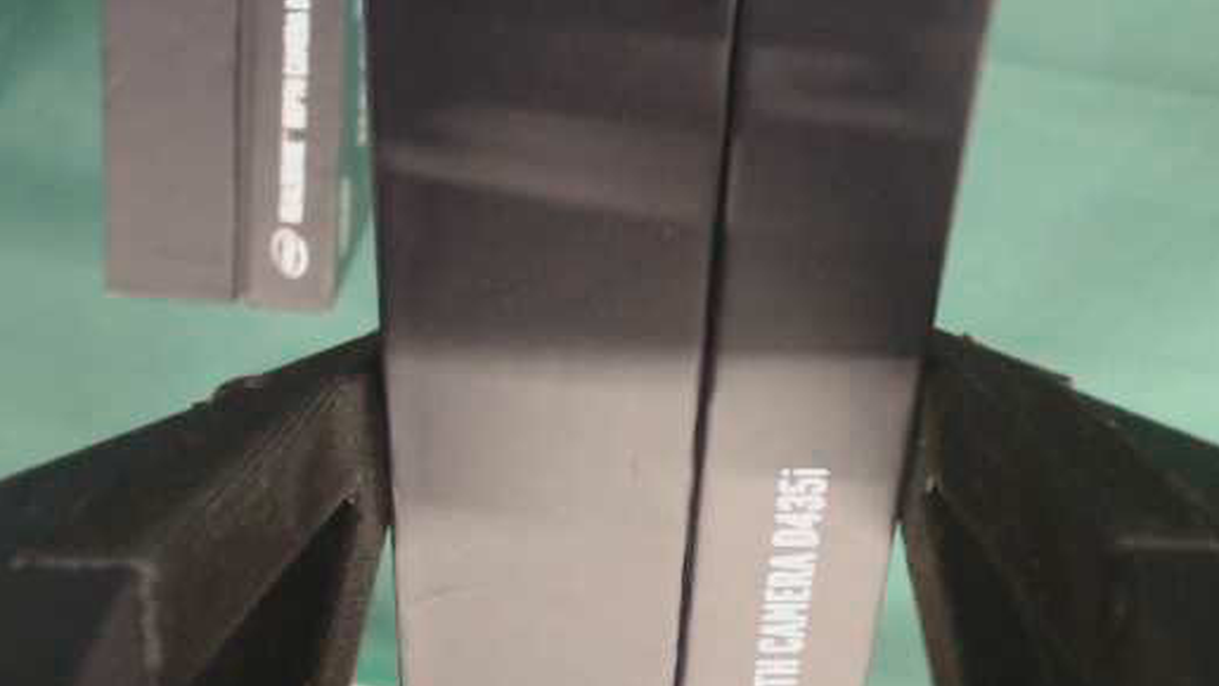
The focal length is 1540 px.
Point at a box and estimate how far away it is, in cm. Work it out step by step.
Pixel: (661, 204)
Endpoints: (379, 276), (940, 276)
Size in pixels = 940 - 379 = 561 px
Real size: about 4.7 cm
Depth = focal length * real size / size in pixels = 1540 * 4.7 / 561 = 12.9 cm
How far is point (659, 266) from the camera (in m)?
0.13
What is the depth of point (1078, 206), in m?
0.46
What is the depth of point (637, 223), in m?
0.12
